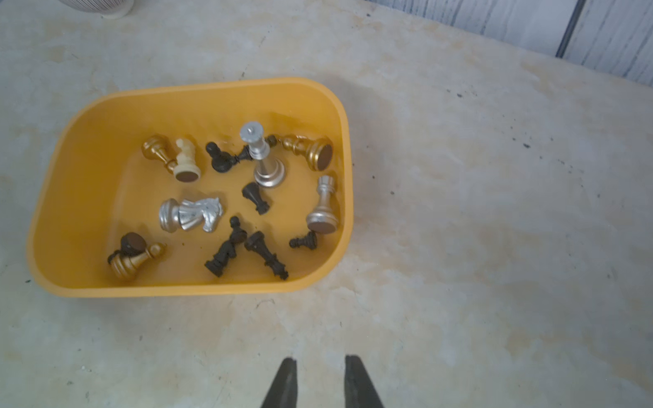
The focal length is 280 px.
Which has the larger distance to the camera, the surface at column 172, row 395 or the surface at column 517, row 143? Reply in plain English.

The surface at column 517, row 143 is deeper.

Which has the larger distance to the camera, the surface at column 162, row 150 or the yellow box near column 79, row 198? Reply in plain English.

The surface at column 162, row 150 is deeper.

Which has the larger distance to the camera, the surface at column 367, row 35 or the surface at column 251, row 97? Reply in plain English.

The surface at column 367, row 35 is deeper.

How much distance lies between the surface at column 172, row 395 and the yellow box near column 79, row 198, point to point? Reply in plain English.

About 6.8 inches, straight-line.

How far does the camera sit from the surface at column 614, row 1? Reply in plain English.

10.2 inches.

From the surface at column 614, row 1, how far is the surface at column 162, row 150? Reply in plain English.

My estimate is 17.7 inches.

i need the depth for the surface at column 299, row 373
Reply in plain English.

8.8 inches or so.

